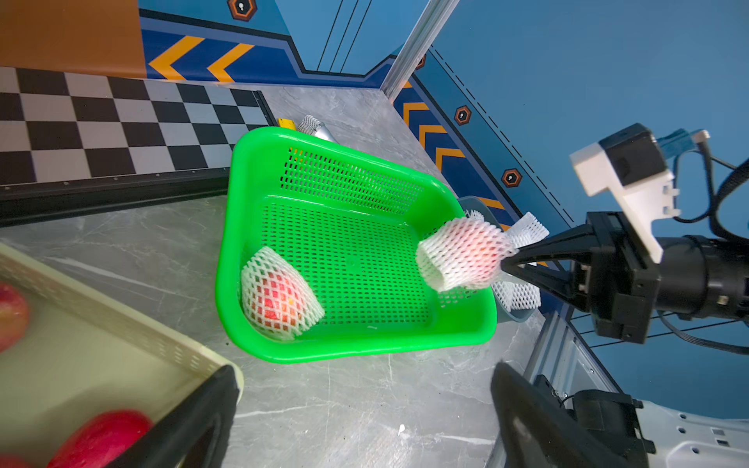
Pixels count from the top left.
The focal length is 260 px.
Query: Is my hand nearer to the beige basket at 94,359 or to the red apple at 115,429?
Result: red apple
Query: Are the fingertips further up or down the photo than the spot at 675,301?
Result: down
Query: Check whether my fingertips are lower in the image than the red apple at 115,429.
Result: no
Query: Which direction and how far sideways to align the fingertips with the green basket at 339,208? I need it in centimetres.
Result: left 4.6
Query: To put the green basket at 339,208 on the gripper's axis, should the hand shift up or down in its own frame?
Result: down
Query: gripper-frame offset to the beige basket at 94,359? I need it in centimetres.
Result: left 23.7 / down 11.1 / forward 9.4
